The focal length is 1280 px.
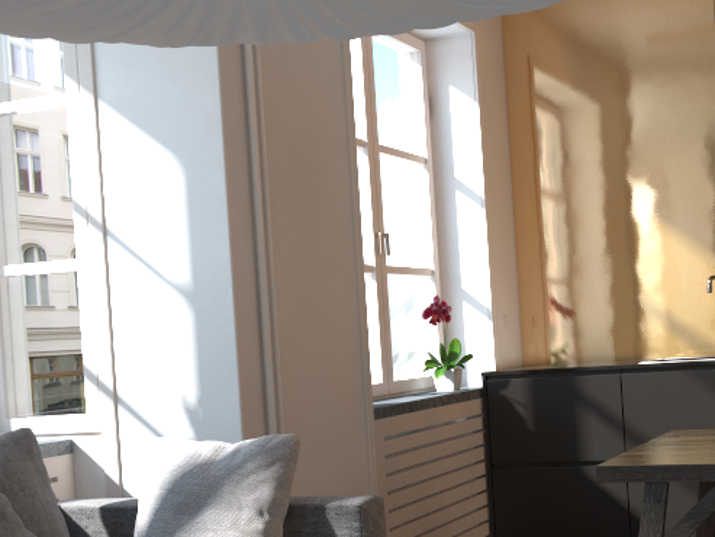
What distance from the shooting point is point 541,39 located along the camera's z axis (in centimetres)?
648

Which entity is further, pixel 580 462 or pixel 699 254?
pixel 699 254

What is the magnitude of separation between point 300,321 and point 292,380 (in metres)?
0.21

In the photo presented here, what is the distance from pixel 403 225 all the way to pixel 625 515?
14231 mm

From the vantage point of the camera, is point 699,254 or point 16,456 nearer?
point 16,456

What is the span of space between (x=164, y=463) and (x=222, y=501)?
233 millimetres

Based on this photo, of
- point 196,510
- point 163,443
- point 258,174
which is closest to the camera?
point 196,510

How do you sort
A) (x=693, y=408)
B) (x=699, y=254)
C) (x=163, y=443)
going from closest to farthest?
1. (x=163, y=443)
2. (x=693, y=408)
3. (x=699, y=254)

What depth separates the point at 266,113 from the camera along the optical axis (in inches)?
165

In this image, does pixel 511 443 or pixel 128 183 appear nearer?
pixel 128 183

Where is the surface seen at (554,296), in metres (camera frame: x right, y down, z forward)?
(0.99, 0.14, 6.42)

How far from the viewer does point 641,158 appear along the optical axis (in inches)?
246

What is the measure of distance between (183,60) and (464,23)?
2.30 meters

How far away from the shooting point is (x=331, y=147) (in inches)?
182

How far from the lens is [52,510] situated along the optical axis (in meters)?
3.46

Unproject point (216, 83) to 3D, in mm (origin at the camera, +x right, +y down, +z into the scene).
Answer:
(-425, -558, 3958)

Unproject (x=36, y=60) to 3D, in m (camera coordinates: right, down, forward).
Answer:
(-12.22, -7.91, 50.21)

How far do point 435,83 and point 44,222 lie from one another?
4491 cm

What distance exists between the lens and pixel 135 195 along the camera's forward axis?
160 inches

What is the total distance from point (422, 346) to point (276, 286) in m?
20.3

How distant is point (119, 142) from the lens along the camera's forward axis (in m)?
4.10

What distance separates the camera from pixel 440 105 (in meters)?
6.20

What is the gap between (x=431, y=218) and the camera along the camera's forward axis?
20.1 feet
